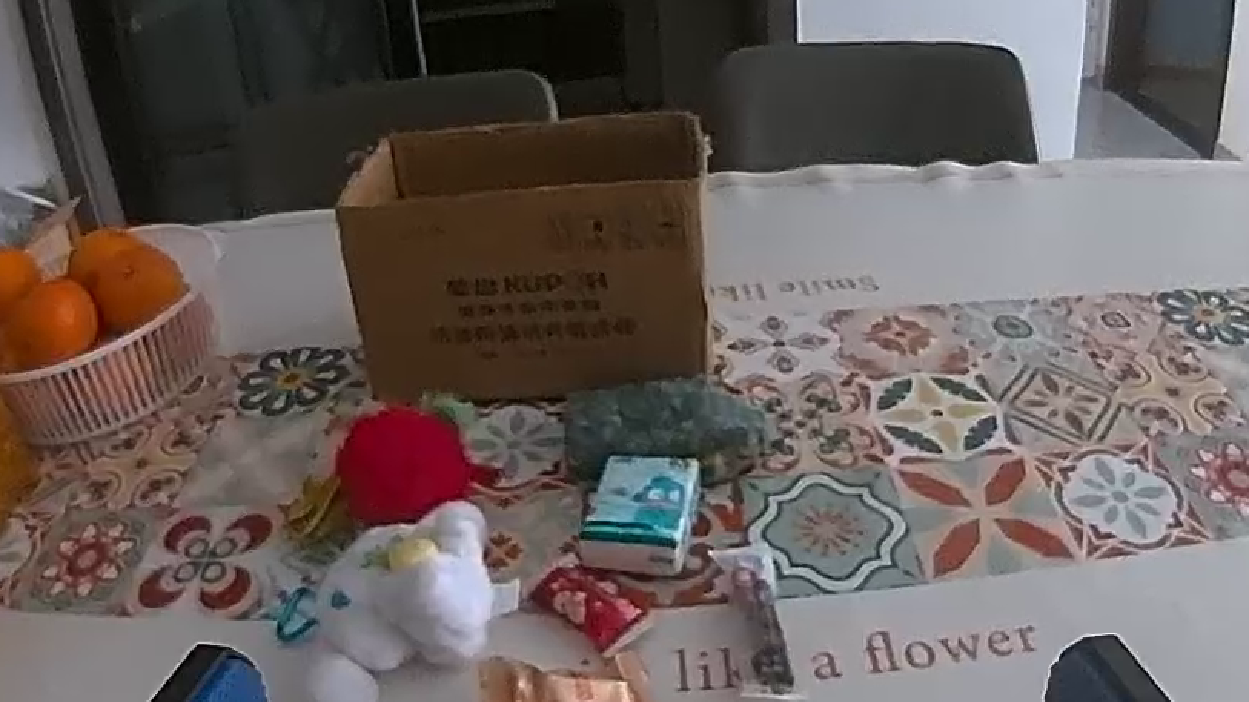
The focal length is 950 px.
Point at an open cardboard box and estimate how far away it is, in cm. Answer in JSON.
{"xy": [529, 252], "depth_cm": 57.5}
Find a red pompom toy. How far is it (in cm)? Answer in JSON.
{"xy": [401, 463], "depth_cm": 50.9}
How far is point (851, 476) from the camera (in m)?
0.557
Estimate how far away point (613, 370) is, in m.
0.624
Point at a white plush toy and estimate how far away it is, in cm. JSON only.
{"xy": [401, 607], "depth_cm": 42.3}
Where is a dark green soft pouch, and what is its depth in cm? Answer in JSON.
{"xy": [669, 430], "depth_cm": 55.6}
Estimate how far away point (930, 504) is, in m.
0.532
